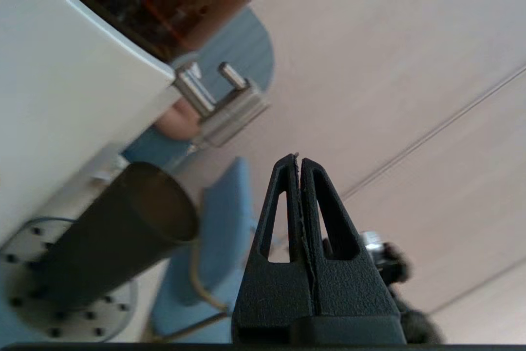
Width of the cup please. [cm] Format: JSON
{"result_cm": 6.5}

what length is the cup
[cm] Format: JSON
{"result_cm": 14.1}

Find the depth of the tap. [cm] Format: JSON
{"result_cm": 22.2}

